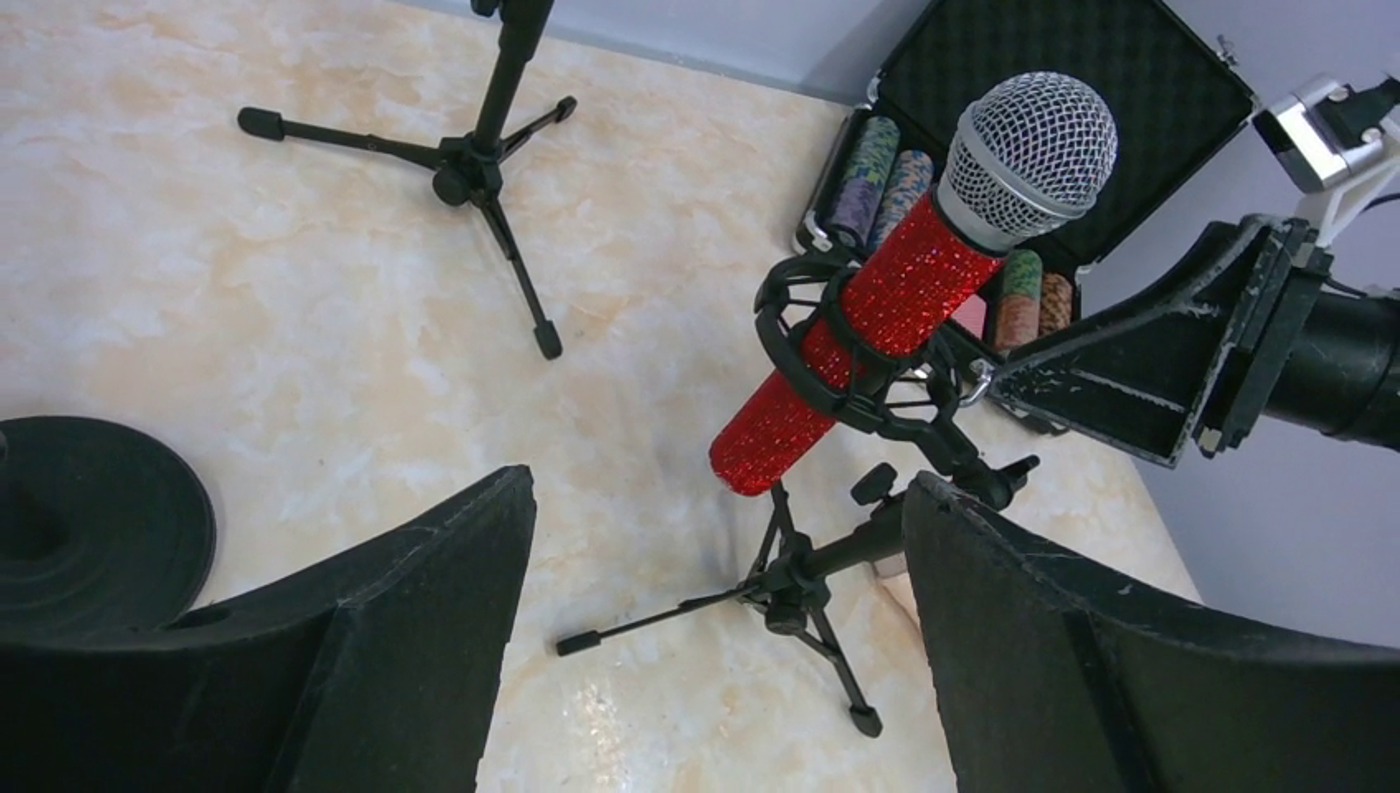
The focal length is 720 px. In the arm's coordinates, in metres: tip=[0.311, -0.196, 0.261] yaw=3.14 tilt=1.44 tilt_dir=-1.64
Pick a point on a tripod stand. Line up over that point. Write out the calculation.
Tripod stand: pixel (464, 161)
Where the gripper would land: (462, 681)
Offset right in the image: about -0.059 m
Offset up in the image: about 0.271 m
Image right, in the arm's axes = (cos(yaw), sin(yaw)) = (cos(3.14), sin(3.14)) = (-1.000, 0.002)
Image up, in the arm's axes = (-sin(yaw), cos(yaw)) = (-0.002, -1.000)
Move = offset right * image right + offset up * image up = -0.059 * (-1.000, 0.002) + 0.271 * (-0.002, -1.000) = (0.058, -0.271) m
New position = tip + move = (0.311, -0.196) + (0.058, -0.271) = (0.369, -0.467) m
Length of the move = sqrt(0.058^2 + (-0.271)^2) = 0.277 m
Lined up to begin with (within 0.02 m)? 0.277 >= 0.02, so no
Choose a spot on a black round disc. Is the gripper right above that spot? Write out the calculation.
Black round disc: pixel (104, 499)
Where the gripper would land: (462, 681)
Offset right in the image: about -0.155 m
Offset up in the image: about 0.052 m
Image right, in the arm's axes = (cos(yaw), sin(yaw)) = (cos(3.14), sin(3.14)) = (-1.000, 0.002)
Image up, in the arm's axes = (-sin(yaw), cos(yaw)) = (-0.002, -1.000)
Move = offset right * image right + offset up * image up = -0.155 * (-1.000, 0.002) + 0.052 * (-0.002, -1.000) = (0.155, -0.052) m
New position = tip + move = (0.311, -0.196) + (0.155, -0.052) = (0.466, -0.248) m
Length of the move = sqrt(0.155^2 + (-0.052)^2) = 0.163 m
Lined up (within 0.02 m)? 0.163 >= 0.02, so no
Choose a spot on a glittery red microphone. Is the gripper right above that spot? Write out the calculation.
Glittery red microphone: pixel (1032, 152)
Where the gripper would land: (462, 681)
Offset right in the image: about 0.093 m
Offset up in the image: about 0.119 m
Image right, in the arm's axes = (cos(yaw), sin(yaw)) = (cos(3.14), sin(3.14)) = (-1.000, 0.002)
Image up, in the arm's axes = (-sin(yaw), cos(yaw)) = (-0.002, -1.000)
Move = offset right * image right + offset up * image up = 0.093 * (-1.000, 0.002) + 0.119 * (-0.002, -1.000) = (-0.093, -0.119) m
New position = tip + move = (0.311, -0.196) + (-0.093, -0.119) = (0.218, -0.315) m
Length of the move = sqrt((-0.093)^2 + (-0.119)^2) = 0.151 m
Lined up (within 0.02 m)? 0.151 >= 0.02, so no
